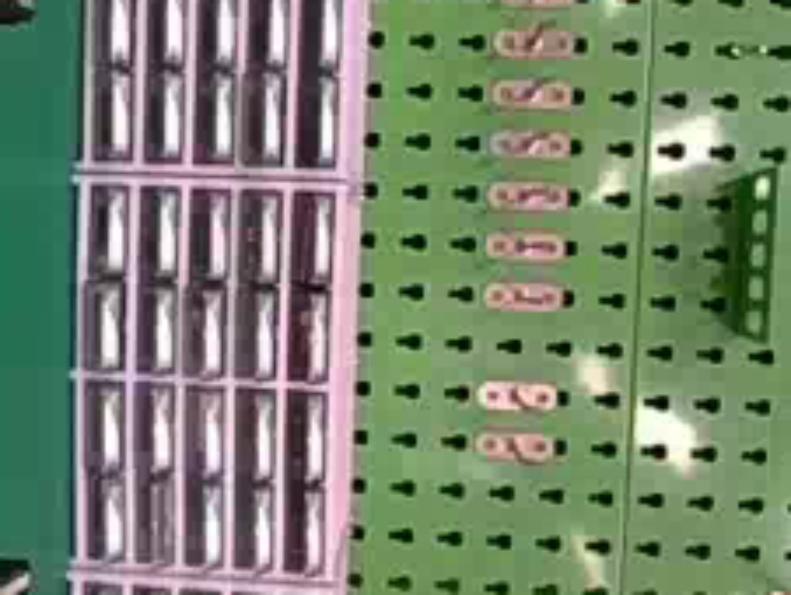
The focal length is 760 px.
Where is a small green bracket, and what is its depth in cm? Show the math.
Position in the image: (750, 222)
Edge pixels: (746, 337), (753, 172)
Size in pixels = √((753 − 746)² + (337 − 172)²) = 165 px
True size ≈ 15.6 cm
Depth = focal length × true size ÷ size in pixels = 760 × 15.6 ÷ 165 = 71.9 cm
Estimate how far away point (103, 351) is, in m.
0.614
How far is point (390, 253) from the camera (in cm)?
75.5
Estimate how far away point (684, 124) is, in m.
0.734
